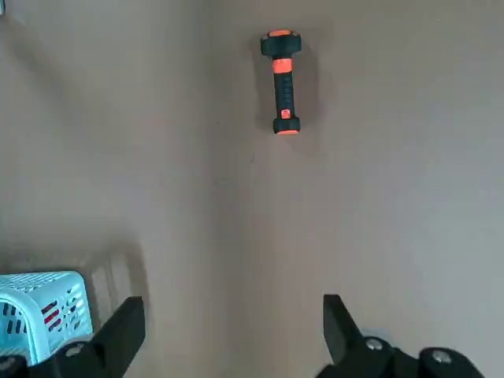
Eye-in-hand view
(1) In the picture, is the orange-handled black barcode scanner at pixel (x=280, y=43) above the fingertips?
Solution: Yes.
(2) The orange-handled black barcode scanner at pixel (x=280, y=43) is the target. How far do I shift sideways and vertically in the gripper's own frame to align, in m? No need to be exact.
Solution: Move 0.05 m to the right and 0.25 m up.
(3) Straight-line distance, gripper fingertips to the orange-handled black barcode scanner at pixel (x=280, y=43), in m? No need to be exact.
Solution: The orange-handled black barcode scanner is 0.44 m away.
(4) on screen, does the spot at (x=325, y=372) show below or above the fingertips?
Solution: The spot at (x=325, y=372) appears below the fingertips in the image.
